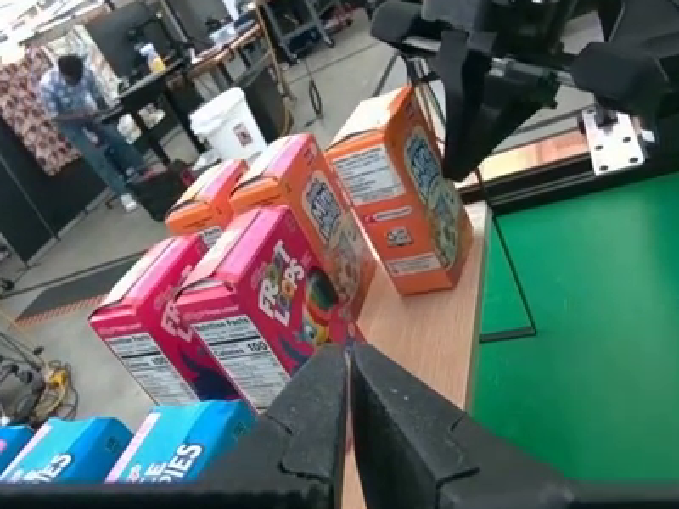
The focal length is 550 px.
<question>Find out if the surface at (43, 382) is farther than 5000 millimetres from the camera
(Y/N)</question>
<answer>N</answer>
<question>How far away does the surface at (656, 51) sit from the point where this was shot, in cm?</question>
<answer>55.7 centimetres</answer>
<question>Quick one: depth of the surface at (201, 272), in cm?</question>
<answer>26.3 centimetres</answer>
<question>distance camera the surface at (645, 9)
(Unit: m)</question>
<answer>0.554 metres</answer>
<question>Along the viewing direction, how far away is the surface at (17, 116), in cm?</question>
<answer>483.6 centimetres</answer>
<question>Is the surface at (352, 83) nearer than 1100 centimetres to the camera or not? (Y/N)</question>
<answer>Y</answer>
